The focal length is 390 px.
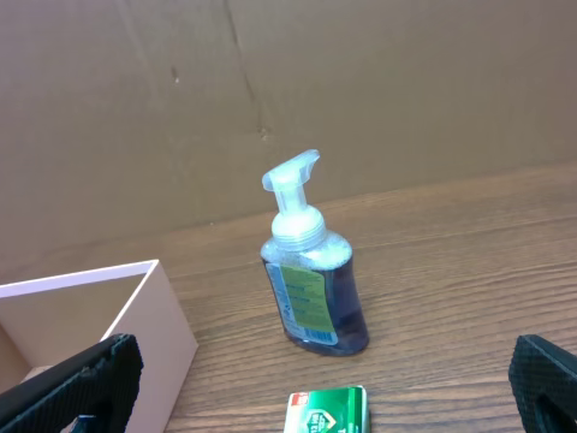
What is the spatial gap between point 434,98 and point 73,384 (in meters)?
0.565

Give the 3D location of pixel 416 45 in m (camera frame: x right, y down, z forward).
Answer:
(0.174, -0.232, 0.512)

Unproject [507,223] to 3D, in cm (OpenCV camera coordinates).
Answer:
(27.0, 0.8, 45.7)

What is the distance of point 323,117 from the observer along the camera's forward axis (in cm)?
57.1

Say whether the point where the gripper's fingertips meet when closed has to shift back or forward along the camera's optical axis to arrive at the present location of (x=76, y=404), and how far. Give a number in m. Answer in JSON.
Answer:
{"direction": "back", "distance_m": 0.018}

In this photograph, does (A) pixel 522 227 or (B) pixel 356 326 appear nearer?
(B) pixel 356 326

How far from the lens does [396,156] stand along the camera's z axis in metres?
0.587

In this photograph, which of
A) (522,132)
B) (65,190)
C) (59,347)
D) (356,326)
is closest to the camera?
(356,326)

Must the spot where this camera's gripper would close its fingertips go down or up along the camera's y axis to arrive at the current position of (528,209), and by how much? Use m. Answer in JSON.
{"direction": "up", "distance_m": 0.043}

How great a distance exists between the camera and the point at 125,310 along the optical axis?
296 millimetres

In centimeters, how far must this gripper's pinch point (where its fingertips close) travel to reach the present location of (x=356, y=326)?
24.3

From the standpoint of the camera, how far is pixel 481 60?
1.676ft

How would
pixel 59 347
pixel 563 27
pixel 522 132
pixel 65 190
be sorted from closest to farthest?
pixel 59 347, pixel 563 27, pixel 522 132, pixel 65 190

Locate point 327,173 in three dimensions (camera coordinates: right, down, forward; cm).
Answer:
(6.3, -6.7, 61.1)

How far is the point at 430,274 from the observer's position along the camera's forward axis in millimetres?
407

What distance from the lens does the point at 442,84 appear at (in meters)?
0.531

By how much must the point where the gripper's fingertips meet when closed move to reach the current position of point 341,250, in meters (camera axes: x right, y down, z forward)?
(0.035, -0.007, 0.212)

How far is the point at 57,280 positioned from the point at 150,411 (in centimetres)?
15.8

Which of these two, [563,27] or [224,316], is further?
[563,27]

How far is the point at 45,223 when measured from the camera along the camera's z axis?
0.701 metres

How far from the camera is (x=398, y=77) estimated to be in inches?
21.02

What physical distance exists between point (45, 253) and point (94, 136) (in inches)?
9.96

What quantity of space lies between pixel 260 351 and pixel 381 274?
156mm

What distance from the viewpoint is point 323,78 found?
0.546m

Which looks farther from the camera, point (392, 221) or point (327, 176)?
point (327, 176)

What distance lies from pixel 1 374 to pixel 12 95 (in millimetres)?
410
